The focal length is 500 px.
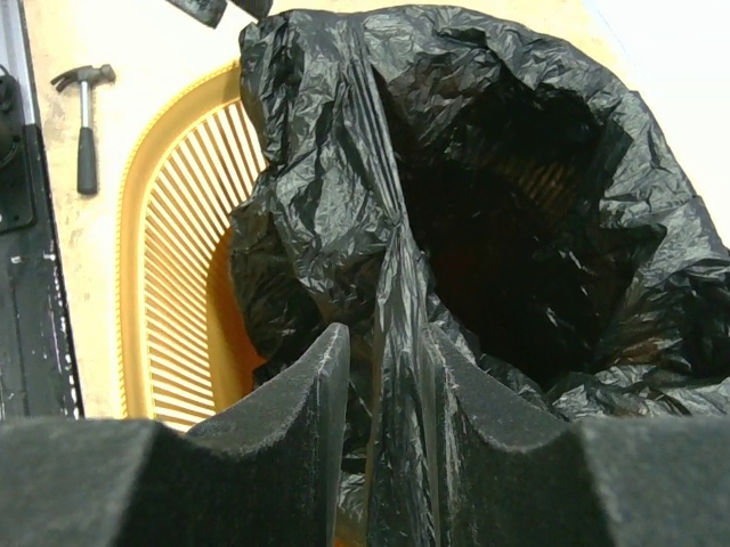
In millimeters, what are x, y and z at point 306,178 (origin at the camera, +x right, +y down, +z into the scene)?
(-23, -38, 202)

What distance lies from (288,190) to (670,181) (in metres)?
0.162

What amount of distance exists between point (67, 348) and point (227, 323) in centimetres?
29.2

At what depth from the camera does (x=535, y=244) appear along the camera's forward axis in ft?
0.921

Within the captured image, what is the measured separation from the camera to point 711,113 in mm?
557

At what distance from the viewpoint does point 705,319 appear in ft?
0.621

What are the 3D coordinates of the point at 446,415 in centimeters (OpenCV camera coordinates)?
(1.5, 2.6, 9.0)

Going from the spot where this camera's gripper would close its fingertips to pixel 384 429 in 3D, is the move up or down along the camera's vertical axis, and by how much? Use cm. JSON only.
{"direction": "down", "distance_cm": 1.9}

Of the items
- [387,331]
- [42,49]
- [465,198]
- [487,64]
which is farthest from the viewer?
[42,49]

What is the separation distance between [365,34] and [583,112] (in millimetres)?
108

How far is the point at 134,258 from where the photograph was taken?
0.669 ft

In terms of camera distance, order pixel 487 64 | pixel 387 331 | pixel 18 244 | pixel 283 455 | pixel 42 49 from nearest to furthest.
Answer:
pixel 283 455 < pixel 387 331 < pixel 487 64 < pixel 18 244 < pixel 42 49

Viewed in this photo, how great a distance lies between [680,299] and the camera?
0.638 ft

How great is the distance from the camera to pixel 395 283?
17.0 cm

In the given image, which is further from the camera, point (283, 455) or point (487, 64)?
point (487, 64)

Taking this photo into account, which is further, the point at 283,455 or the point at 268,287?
the point at 268,287

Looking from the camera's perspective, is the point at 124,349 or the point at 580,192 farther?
the point at 580,192

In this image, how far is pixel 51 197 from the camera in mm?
538

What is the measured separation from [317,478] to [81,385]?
0.462 m

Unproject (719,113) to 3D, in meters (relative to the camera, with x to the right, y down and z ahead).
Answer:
(0.409, -0.185, 0.549)

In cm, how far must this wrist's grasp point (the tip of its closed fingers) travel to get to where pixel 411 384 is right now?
1.1

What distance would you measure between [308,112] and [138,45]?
0.528 m

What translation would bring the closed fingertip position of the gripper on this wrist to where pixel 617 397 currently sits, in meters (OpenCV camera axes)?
(0.095, 0.021, 0.042)

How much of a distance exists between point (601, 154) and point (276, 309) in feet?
0.580

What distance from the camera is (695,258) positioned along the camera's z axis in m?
0.191

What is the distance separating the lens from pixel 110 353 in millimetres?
477

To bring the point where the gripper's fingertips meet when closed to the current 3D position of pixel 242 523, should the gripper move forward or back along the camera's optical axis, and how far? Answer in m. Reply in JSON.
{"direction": "back", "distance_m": 0.093}
